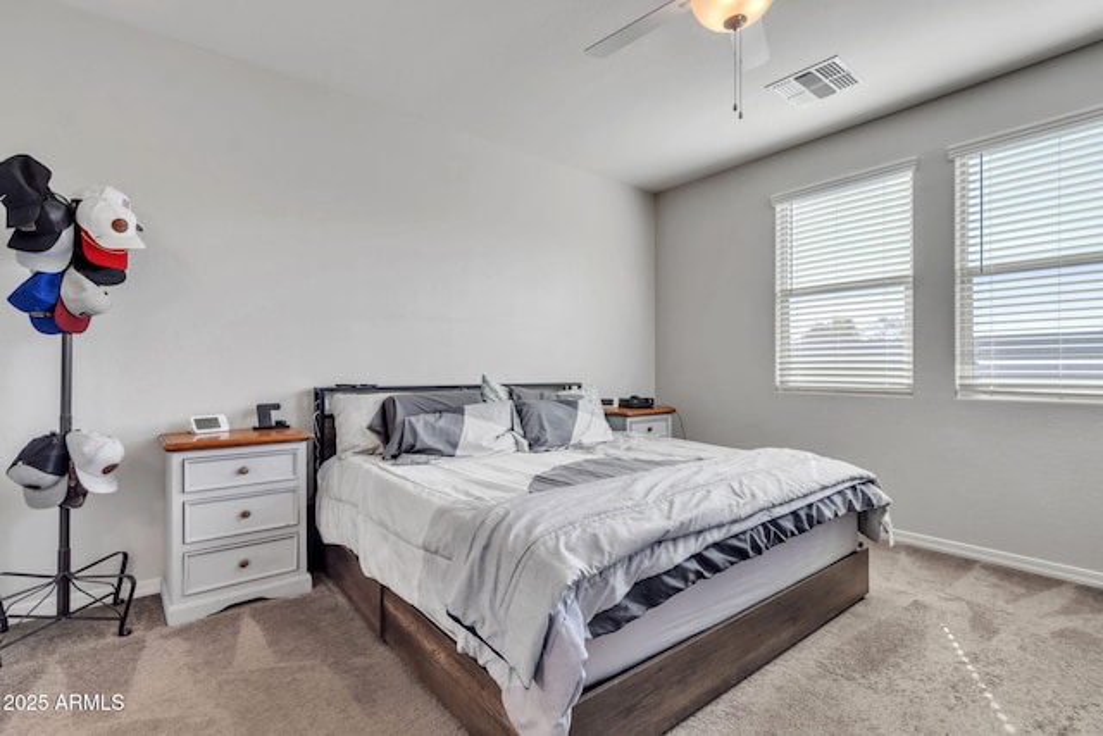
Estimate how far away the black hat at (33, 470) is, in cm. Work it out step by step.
Edges: (43, 434), (43, 509)
Actual span ≈ 28.6 cm
Span in the image = 509 - 434 = 75 px
Focal length ≈ 530 px
Depth = focal length * actual span / span in the image = 530 * 28.6 / 75 = 202.1 cm
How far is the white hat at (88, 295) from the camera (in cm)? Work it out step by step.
Edges: (61, 281), (108, 309)
Actual span ≈ 21.3 cm
Span in the image = sqrt((108 - 61)^2 + (309 - 281)^2) = 55 px
Depth = focal length * actual span / span in the image = 530 * 21.3 / 55 = 205.3 cm
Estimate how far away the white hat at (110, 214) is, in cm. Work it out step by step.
Edges: (75, 217), (137, 217)
Actual span ≈ 24.8 cm
Span in the image = 137 - 75 = 62 px
Depth = focal length * actual span / span in the image = 530 * 24.8 / 62 = 212.0 cm
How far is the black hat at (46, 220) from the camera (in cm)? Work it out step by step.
Edges: (17, 251), (71, 202)
Actual span ≈ 27.0 cm
Span in the image = sqrt((71 - 17)^2 + (251 - 202)^2) = 73 px
Depth = focal length * actual span / span in the image = 530 * 27.0 / 73 = 196.0 cm
